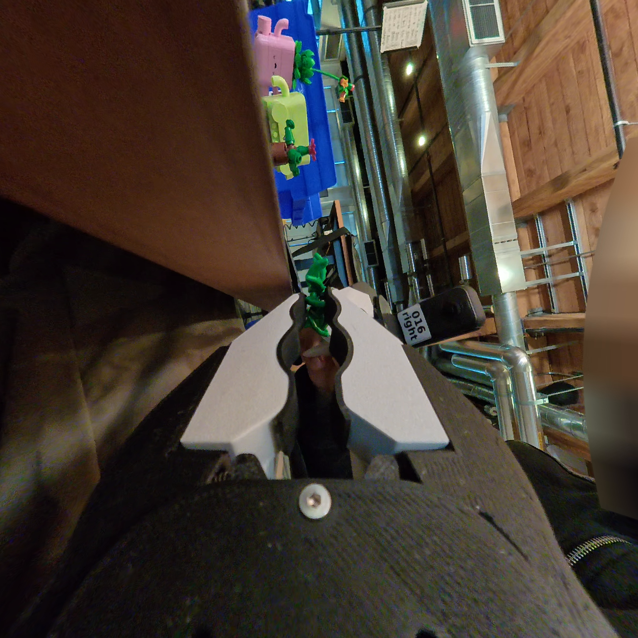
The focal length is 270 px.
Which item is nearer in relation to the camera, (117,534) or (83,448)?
(117,534)

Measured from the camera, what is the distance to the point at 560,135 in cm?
257.8

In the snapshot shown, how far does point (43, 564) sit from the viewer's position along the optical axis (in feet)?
0.432

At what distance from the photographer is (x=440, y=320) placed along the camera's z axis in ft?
0.873

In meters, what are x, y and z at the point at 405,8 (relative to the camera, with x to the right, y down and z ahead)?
(0.591, -2.122, 1.827)

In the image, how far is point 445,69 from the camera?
2.769m

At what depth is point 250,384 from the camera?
0.079m

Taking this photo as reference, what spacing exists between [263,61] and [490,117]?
3147 mm

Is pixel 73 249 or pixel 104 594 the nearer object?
pixel 104 594

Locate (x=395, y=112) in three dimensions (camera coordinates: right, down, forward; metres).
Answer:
(1.376, -3.705, 4.810)

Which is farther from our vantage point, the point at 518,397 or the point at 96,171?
the point at 518,397

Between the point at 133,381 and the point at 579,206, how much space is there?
3651 millimetres

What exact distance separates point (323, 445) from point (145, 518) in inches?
11.71

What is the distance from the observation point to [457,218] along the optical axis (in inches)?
160.20

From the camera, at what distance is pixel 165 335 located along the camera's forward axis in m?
0.202

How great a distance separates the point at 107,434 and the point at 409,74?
245.94 inches

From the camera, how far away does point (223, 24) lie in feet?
0.057
